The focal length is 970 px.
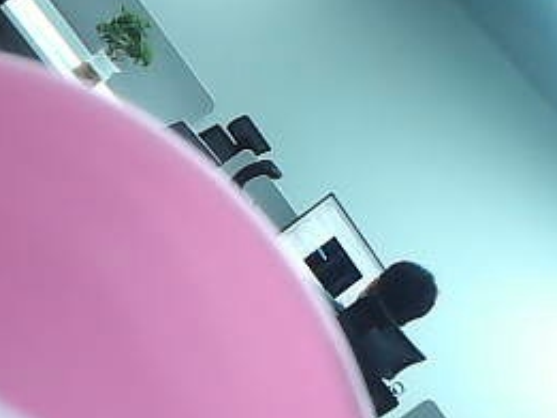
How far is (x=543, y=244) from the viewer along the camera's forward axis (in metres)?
4.630

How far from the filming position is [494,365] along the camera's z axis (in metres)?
4.521

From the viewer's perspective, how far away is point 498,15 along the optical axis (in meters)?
4.922

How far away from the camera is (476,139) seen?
4.794m

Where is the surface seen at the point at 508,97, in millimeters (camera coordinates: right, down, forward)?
(1146, -557, 4827)

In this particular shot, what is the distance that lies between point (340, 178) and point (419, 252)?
0.543 meters

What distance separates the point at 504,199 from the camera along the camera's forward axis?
470.8 cm

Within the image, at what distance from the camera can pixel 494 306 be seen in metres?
4.588

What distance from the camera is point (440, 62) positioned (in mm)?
4913

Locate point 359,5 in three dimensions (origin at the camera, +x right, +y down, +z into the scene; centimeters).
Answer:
(41.5, -102.9, 502.3)

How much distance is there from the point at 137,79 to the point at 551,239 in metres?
2.124

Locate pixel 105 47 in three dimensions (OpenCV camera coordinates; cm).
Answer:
(-61.8, -57.5, 362.7)

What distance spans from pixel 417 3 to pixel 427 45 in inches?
9.11

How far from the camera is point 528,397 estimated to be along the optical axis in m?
4.467

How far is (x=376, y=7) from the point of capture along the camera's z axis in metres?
5.012
